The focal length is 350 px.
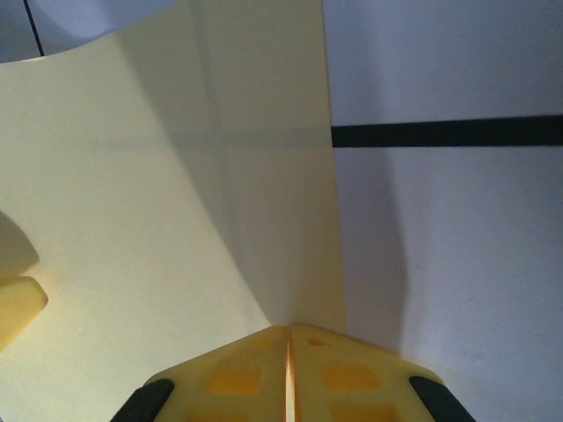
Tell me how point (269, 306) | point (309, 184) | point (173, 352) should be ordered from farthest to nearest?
point (173, 352) > point (269, 306) > point (309, 184)

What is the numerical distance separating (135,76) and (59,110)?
0.058 m

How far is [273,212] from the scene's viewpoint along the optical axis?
83 mm

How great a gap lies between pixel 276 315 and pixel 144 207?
0.062 meters

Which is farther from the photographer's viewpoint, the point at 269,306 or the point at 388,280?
the point at 269,306

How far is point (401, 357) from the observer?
0.072 metres

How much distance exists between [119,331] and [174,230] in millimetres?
82

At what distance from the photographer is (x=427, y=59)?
51mm

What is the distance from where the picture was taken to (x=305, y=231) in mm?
78

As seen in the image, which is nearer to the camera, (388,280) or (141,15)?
(388,280)

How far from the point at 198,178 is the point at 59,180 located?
0.095m

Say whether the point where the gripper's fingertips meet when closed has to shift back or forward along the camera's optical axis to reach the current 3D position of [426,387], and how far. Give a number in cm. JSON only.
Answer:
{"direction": "back", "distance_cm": 3.3}

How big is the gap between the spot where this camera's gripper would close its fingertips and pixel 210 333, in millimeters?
40

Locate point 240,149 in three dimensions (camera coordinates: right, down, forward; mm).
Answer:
(-10, -16, 83)

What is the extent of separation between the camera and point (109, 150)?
0.411ft

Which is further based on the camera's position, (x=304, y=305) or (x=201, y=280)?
(x=201, y=280)

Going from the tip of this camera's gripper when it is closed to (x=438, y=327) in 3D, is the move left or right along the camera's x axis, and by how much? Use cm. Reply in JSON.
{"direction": "right", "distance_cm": 2.7}

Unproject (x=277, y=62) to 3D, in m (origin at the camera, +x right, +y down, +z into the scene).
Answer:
(-0.001, -0.030, 0.068)

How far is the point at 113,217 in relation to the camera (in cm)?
13.7

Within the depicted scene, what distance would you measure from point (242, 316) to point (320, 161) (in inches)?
2.31

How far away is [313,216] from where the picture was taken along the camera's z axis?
0.248ft

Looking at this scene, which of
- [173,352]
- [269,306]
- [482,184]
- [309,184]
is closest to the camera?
[482,184]

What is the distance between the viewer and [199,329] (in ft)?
0.410

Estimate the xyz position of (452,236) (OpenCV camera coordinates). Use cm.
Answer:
(2.9, 0.4, 5.8)

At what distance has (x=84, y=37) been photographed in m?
0.114

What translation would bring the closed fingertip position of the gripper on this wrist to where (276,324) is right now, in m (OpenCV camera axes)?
(-0.003, -0.004, 0.003)

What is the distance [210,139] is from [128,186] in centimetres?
5.2
